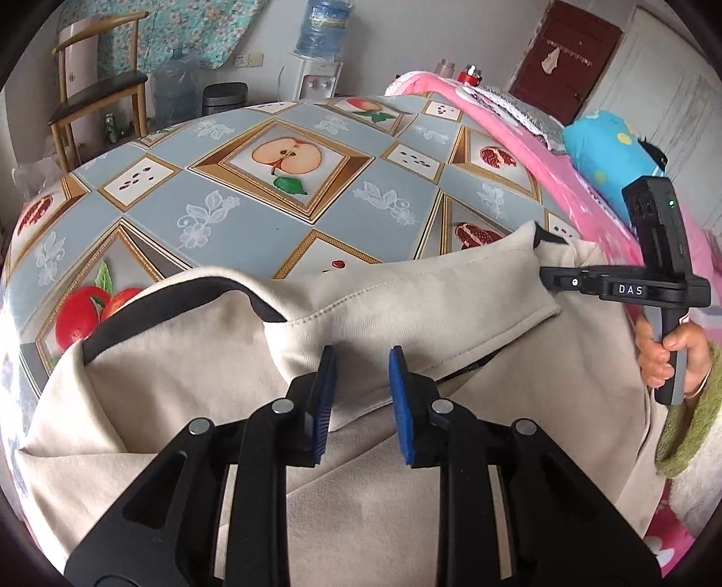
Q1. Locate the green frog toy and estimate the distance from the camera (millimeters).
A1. Not visible.

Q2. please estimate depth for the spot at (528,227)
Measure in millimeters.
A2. 205

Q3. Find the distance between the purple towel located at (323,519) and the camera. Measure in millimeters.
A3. Not in frame.

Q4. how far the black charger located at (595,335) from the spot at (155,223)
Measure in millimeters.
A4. No black charger visible.

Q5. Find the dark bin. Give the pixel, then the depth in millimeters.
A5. (223,97), 978 mm

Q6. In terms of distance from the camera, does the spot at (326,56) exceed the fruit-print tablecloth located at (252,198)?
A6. Yes.

